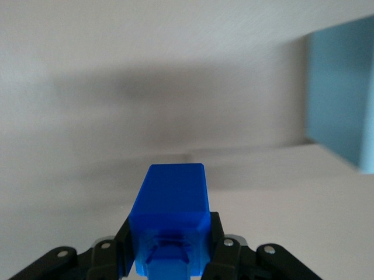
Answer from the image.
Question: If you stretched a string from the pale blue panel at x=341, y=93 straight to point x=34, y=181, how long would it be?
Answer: 287 mm

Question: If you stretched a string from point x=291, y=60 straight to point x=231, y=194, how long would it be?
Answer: 139 mm

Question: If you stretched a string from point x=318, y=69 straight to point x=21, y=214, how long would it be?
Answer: 328 mm

